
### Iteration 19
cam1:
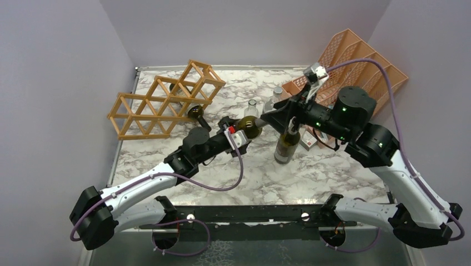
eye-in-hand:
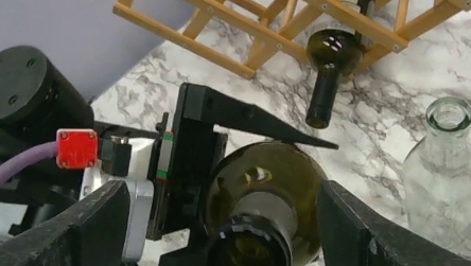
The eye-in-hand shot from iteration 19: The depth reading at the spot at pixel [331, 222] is 5 inches.

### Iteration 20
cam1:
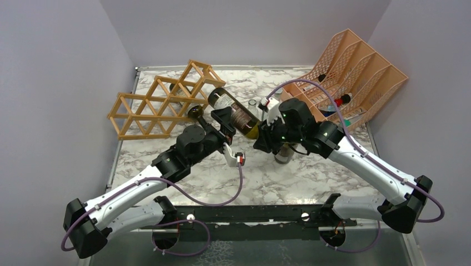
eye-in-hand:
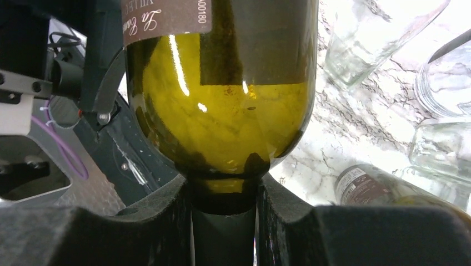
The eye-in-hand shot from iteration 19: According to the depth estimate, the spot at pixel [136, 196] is 9 inches from the camera.
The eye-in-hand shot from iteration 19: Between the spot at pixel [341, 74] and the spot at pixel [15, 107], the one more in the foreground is the spot at pixel [15, 107].
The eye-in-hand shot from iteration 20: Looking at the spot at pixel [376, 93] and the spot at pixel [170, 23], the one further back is the spot at pixel [376, 93].
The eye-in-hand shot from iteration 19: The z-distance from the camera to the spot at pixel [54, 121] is 11 inches.
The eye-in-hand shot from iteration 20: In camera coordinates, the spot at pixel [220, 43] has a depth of 3 inches.
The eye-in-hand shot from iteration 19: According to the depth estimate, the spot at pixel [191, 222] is 13 inches from the camera.
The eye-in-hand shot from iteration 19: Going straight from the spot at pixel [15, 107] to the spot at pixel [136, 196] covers 4 inches.
